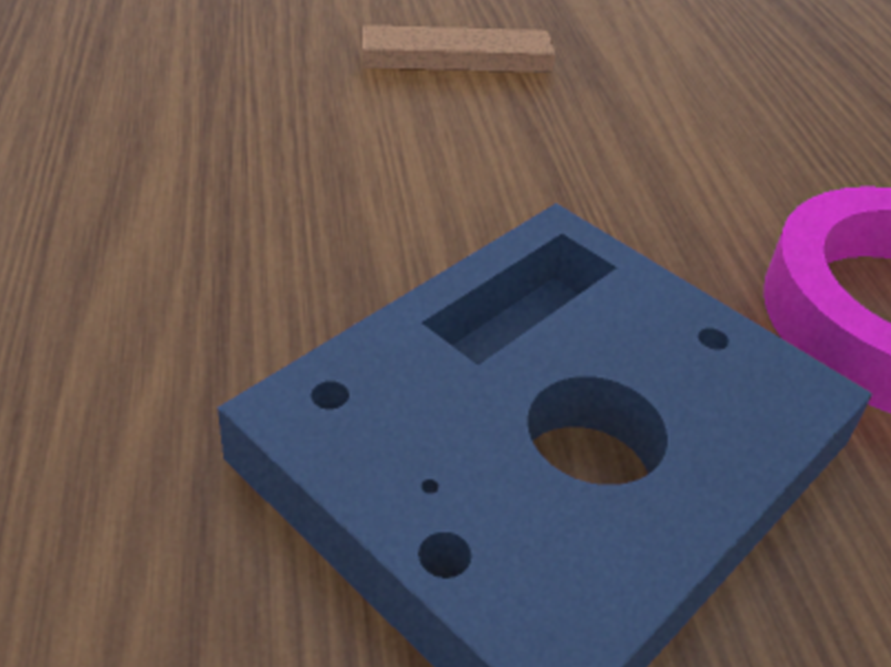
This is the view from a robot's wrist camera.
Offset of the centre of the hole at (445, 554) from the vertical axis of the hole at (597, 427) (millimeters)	64
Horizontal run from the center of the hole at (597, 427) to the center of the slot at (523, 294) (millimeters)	61
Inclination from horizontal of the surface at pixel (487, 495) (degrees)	0
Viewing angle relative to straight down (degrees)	46
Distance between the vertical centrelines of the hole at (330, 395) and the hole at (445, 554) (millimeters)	64
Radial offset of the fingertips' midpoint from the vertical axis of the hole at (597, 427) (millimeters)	137
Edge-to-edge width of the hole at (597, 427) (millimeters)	42
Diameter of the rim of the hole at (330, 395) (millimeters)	11
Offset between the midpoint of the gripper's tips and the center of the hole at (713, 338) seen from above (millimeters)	193
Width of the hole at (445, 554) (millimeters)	14
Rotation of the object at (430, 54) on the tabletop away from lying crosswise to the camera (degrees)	4
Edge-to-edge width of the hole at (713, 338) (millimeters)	10
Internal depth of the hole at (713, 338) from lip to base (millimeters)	6
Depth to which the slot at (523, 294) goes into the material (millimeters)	22
